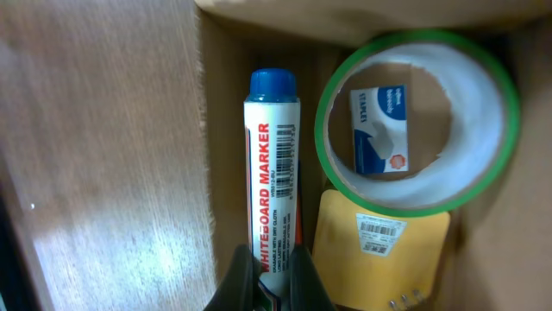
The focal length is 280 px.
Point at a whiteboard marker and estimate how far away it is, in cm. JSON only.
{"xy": [272, 164], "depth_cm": 7.7}
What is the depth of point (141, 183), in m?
0.221
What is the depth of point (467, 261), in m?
0.173
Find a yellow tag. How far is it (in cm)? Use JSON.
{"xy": [379, 250], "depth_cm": 18.0}
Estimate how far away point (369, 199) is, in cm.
14.2
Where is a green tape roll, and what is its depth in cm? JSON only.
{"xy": [483, 130], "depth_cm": 13.7}
